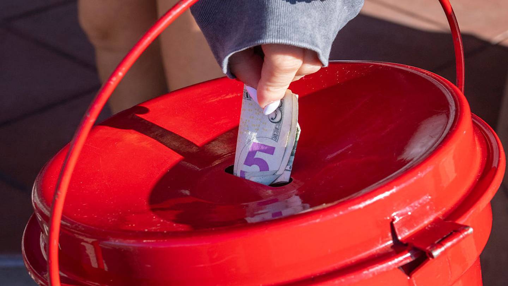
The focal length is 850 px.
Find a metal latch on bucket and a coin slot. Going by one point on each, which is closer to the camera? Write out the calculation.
Metal latch on bucket: at (439, 237), depth ≈ 44.3 cm
Coin slot: at (273, 185), depth ≈ 53.4 cm
Depths: 44.3 < 53.4
Closer to the camera: metal latch on bucket
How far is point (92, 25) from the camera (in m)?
0.75
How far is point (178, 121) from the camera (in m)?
0.58
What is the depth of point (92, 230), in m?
0.45
